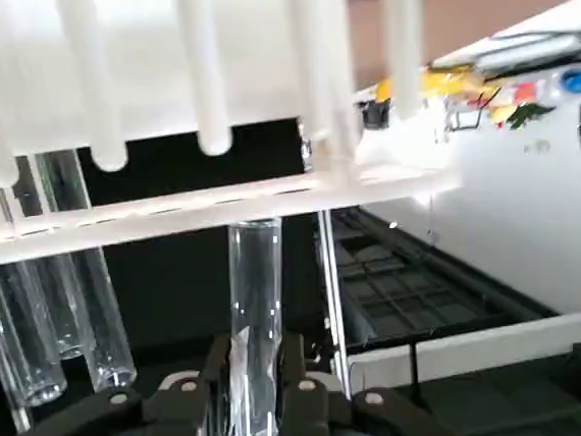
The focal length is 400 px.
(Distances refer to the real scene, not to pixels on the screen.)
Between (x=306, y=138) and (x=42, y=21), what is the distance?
3.96 inches

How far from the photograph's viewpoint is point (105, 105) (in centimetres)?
11.8

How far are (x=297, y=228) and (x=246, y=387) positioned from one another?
1.246m

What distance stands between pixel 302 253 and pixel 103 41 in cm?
128.4

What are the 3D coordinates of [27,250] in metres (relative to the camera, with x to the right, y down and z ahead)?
(-0.080, 0.010, 0.117)

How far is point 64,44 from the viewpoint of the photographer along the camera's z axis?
137 millimetres

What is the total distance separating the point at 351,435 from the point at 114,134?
0.354 feet

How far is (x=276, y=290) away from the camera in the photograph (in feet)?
0.464

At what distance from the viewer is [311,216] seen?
1384 mm

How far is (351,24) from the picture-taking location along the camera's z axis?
287 mm

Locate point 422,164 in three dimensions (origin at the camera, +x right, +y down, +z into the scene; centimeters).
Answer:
(4.3, -1.8, 13.2)

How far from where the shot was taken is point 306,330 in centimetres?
143.9

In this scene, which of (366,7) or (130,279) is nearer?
(366,7)

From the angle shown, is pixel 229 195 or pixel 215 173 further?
pixel 215 173

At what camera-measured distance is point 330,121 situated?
11.3cm

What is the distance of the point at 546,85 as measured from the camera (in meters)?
0.815

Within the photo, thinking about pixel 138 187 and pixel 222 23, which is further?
pixel 138 187

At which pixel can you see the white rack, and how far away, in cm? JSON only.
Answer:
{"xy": [157, 88], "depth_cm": 13.8}
